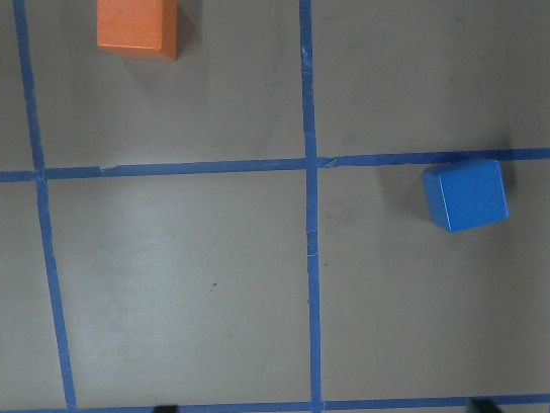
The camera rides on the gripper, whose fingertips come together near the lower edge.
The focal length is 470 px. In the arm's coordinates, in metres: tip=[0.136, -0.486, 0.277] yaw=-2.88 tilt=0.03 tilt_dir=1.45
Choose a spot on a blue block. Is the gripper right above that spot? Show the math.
Blue block: at (466, 194)
Spot straight below the gripper: (302, 263)
Error right in the picture ≈ 0.130 m
Error up in the picture ≈ 0.064 m
Picture right, in the arm's axes = (cos(yaw), sin(yaw)) = (cos(-2.88), sin(-2.88)) = (-0.966, -0.259)
Picture up, in the arm's axes = (-sin(yaw), cos(yaw)) = (0.259, -0.966)
Move = error right × picture right + error up × picture up = 0.130 × (-0.966, -0.259) + 0.064 × (0.259, -0.966) = (-0.109, -0.095) m
Goal = tip + move = (0.136, -0.486) + (-0.109, -0.095) = (0.027, -0.581) m
Length of the move = √((-0.109)² + (-0.095)²) = 0.145 m
Lined up (within 0.02 m)? 0.145 ≥ 0.02, so no
